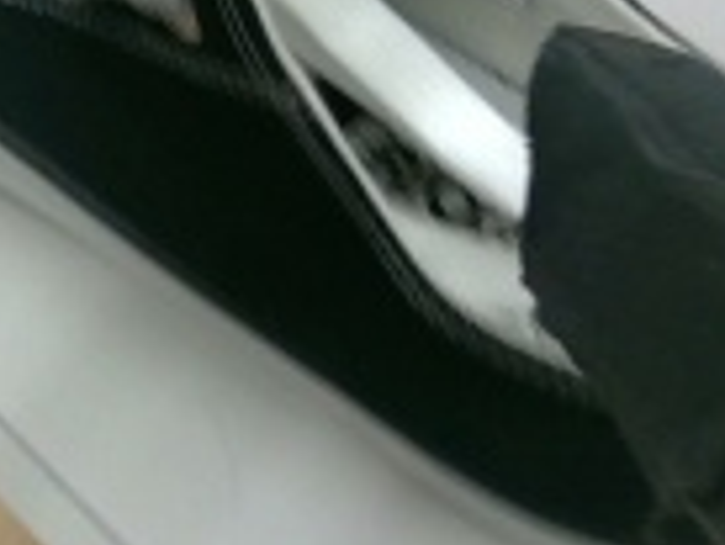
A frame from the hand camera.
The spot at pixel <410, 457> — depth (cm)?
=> 20.1 centimetres
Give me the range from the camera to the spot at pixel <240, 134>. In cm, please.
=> 18.5 centimetres
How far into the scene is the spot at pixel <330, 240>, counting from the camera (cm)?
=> 18.8 centimetres
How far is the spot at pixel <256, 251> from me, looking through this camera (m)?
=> 0.189 metres
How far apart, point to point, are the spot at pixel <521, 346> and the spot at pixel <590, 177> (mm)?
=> 93 millimetres
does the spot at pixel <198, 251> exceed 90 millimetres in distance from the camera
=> yes
